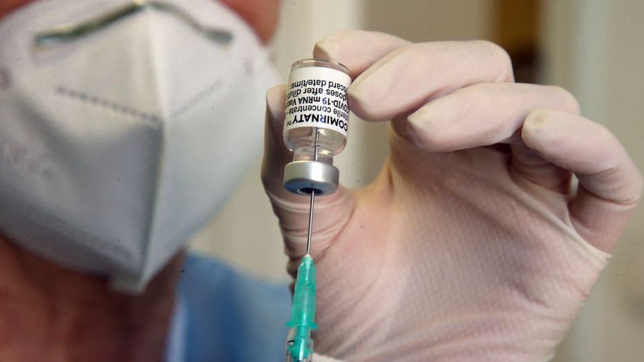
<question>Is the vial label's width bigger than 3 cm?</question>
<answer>nope</answer>
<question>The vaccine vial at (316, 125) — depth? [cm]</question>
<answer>25</answer>
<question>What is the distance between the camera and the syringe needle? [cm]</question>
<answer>26</answer>
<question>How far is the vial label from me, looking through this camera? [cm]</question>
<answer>25</answer>
